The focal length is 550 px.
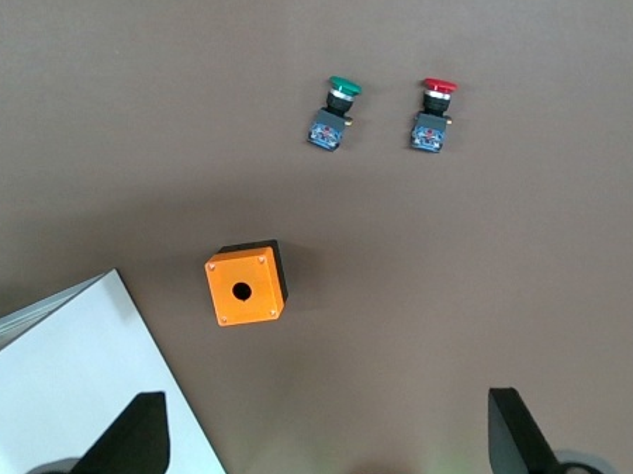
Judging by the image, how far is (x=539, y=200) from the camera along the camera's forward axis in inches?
24.43

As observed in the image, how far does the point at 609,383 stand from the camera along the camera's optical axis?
2.213 feet

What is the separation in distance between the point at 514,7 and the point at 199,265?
1.581 feet

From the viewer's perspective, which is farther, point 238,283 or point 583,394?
point 583,394

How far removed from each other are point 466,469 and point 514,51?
1.784 ft

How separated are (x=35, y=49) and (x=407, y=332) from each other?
561 millimetres

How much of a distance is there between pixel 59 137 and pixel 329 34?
0.351 metres

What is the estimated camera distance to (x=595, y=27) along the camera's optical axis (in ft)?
1.830

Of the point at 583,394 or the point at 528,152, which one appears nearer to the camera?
the point at 528,152

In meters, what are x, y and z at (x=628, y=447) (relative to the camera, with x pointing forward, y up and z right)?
(0.697, -0.278, 0.410)

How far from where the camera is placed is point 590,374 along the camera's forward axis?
26.57 inches

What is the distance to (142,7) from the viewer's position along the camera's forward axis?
621 millimetres

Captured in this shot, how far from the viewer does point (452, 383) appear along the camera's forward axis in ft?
2.309

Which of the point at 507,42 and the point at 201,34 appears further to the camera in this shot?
the point at 201,34

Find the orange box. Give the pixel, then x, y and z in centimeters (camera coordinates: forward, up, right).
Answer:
[245,283], at (63.2, -5.2, -7.9)

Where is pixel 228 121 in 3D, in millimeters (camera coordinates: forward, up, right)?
(645, 136, -102)

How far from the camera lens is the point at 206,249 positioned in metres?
0.695

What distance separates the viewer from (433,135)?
1.941ft
